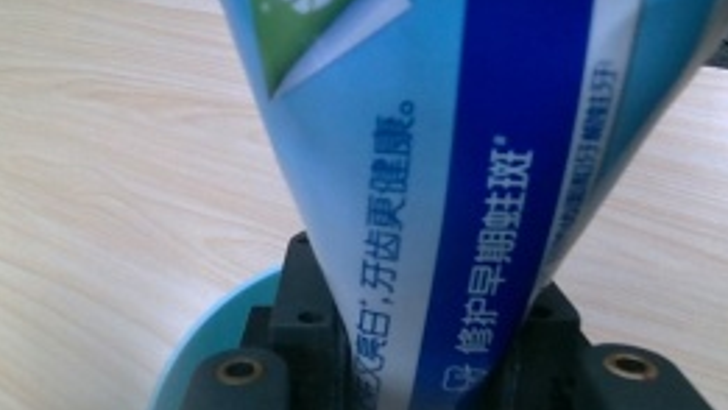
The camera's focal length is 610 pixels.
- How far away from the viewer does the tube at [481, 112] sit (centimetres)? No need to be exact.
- 5cm
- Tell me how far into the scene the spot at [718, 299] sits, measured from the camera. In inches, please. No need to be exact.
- 9in
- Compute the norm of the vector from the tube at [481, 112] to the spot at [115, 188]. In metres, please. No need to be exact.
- 0.31m
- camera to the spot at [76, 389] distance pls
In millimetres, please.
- 255mm
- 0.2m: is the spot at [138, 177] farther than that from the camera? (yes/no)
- Yes
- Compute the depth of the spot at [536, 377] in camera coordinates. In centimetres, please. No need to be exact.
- 8cm
